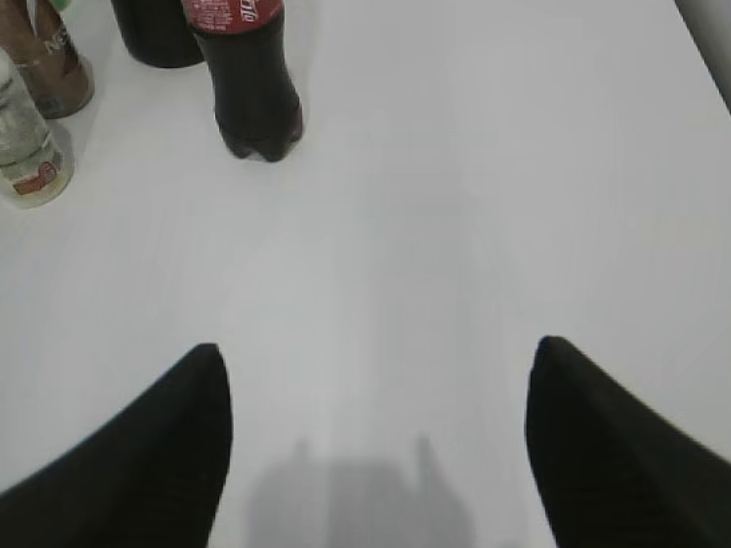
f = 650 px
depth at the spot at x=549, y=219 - 42.9 cm
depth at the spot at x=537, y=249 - 41.7 cm
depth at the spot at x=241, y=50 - 39.6 cm
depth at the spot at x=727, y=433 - 34.5 cm
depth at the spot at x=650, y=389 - 36.1 cm
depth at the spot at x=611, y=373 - 36.7 cm
